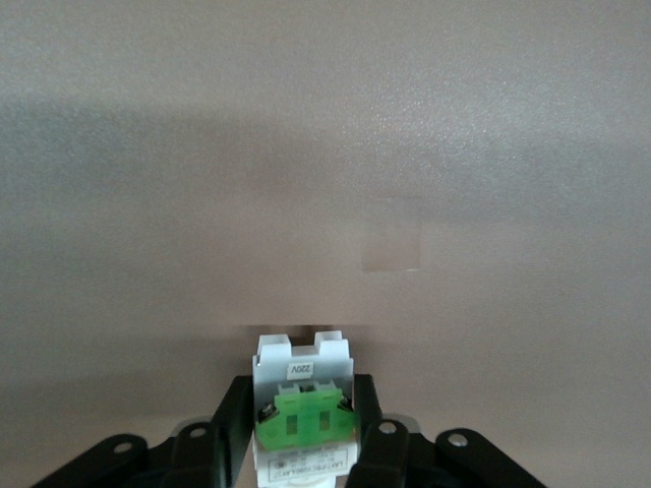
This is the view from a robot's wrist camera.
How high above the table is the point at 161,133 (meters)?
Its height is 0.000 metres.
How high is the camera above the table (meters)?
The camera is at 0.147 metres.
